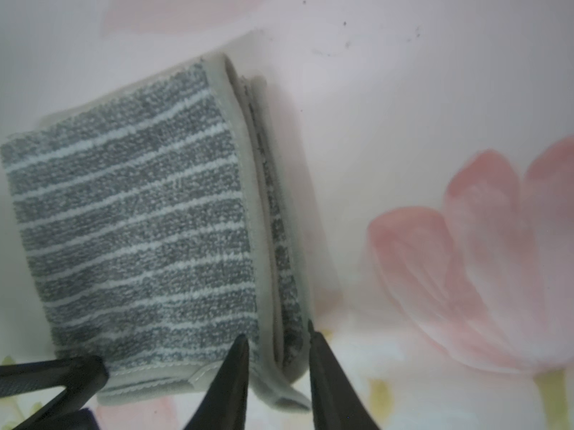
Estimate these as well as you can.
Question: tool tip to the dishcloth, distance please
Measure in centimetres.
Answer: around 7.5 centimetres

